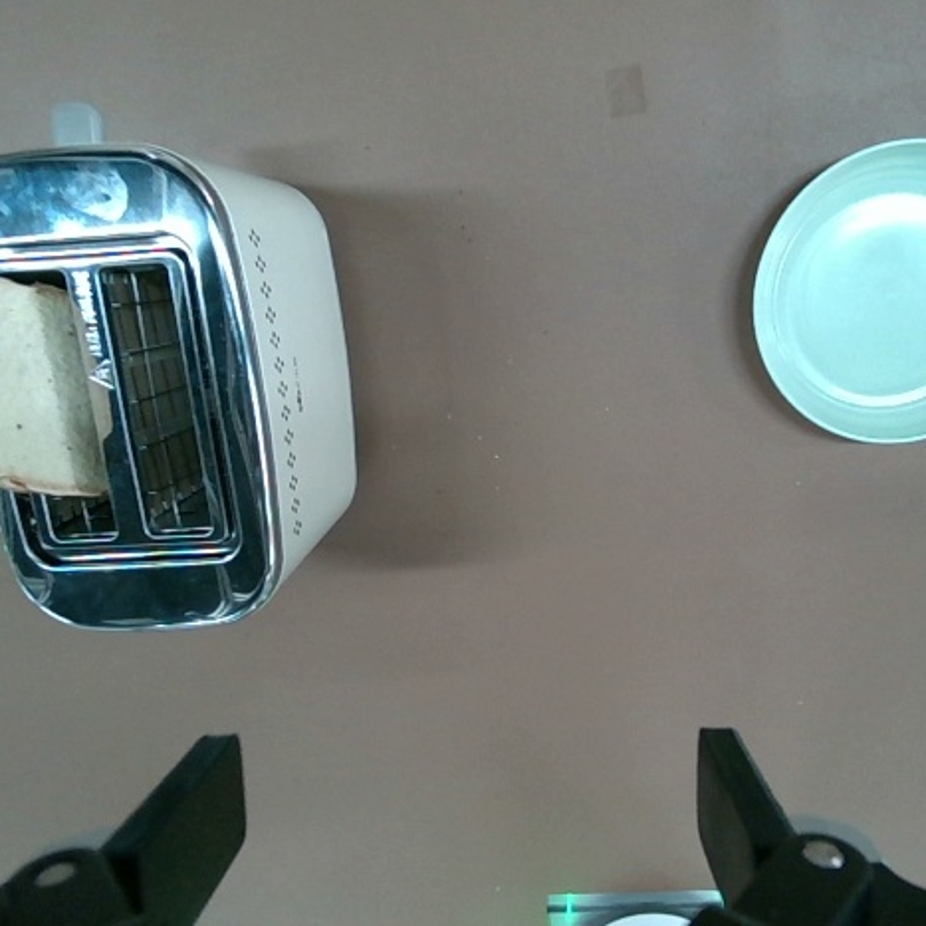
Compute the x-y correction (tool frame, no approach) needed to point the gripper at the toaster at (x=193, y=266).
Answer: left 5.9 in, then up 5.3 in
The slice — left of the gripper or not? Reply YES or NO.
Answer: YES
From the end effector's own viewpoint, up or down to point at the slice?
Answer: up
